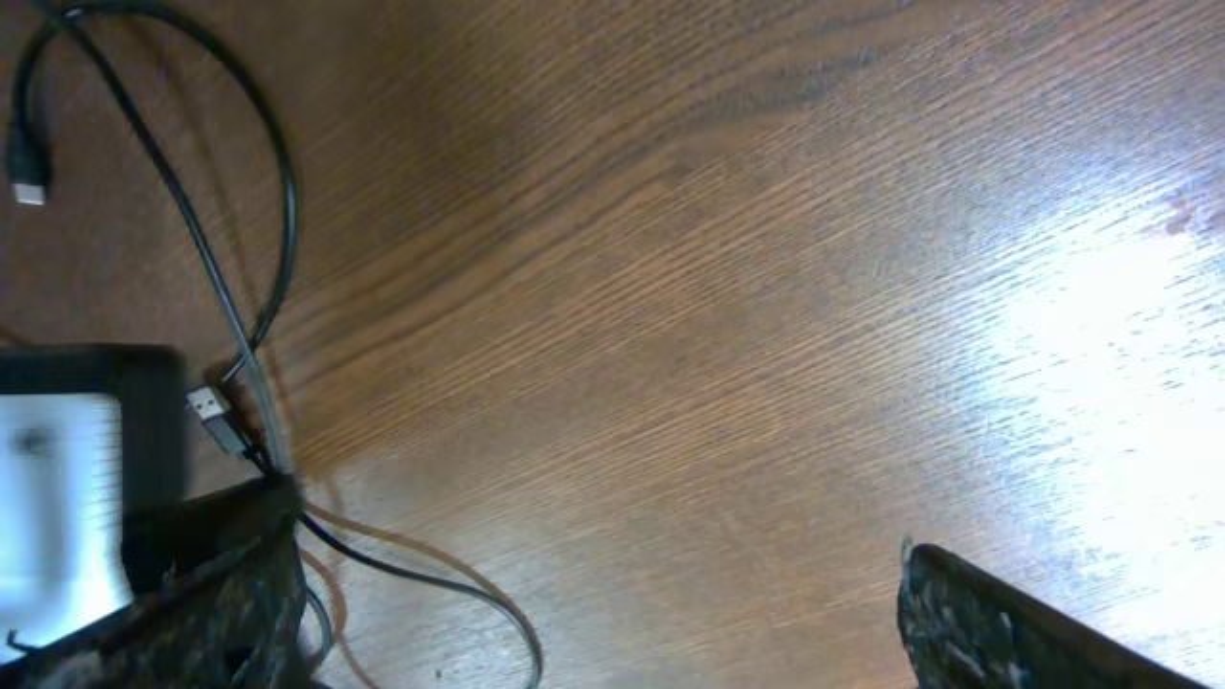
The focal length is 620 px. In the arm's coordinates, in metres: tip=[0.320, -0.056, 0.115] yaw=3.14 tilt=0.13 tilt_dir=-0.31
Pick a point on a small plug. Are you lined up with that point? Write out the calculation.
Small plug: pixel (35, 173)
Spot straight below the gripper: (656, 310)
Error right in the image ≈ -0.220 m
Error up in the image ≈ 0.042 m
Image right, in the arm's axes = (cos(yaw), sin(yaw)) = (cos(3.14), sin(3.14)) = (-1.000, 0.002)
Image up, in the arm's axes = (-sin(yaw), cos(yaw)) = (-0.002, -1.000)
Move = error right * image right + error up * image up = -0.220 * (-1.000, 0.002) + 0.042 * (-0.002, -1.000) = (0.220, -0.042) m
Target = tip + move = (0.320, -0.056) + (0.220, -0.042) = (0.540, -0.098) m
Distance to move = sqrt(0.220^2 + (-0.042)^2) = 0.224 m
Lined up (within 0.02 m)? 0.224 >= 0.02, so no
